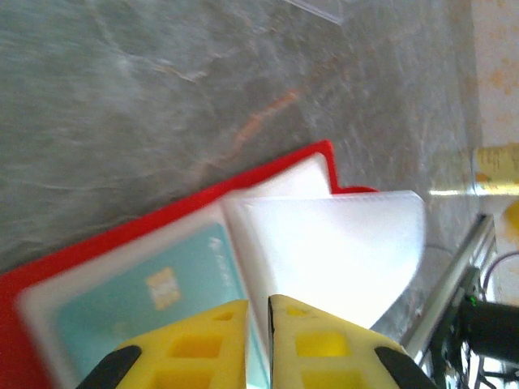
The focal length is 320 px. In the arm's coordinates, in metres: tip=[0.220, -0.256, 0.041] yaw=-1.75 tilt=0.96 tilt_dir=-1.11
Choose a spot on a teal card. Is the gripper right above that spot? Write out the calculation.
Teal card: pixel (190, 279)
Spot straight below the gripper: (215, 301)
Gap right in the image ~ -0.010 m
Gap up in the image ~ 0.009 m
Image right, in the arm's axes = (cos(yaw), sin(yaw)) = (cos(-1.75), sin(-1.75)) = (-0.178, -0.984)
Image up, in the arm's axes = (-sin(yaw), cos(yaw)) = (0.984, -0.178)
Move = gap right * image right + gap up * image up = -0.010 * (-0.178, -0.984) + 0.009 * (0.984, -0.178) = (0.011, 0.008) m
New position = tip + move = (0.220, -0.256) + (0.011, 0.008) = (0.231, -0.248) m
Length of the move = sqrt(0.011**2 + 0.008**2) = 0.014 m
Lined up (within 0.02 m)? 0.014 < 0.02, so yes
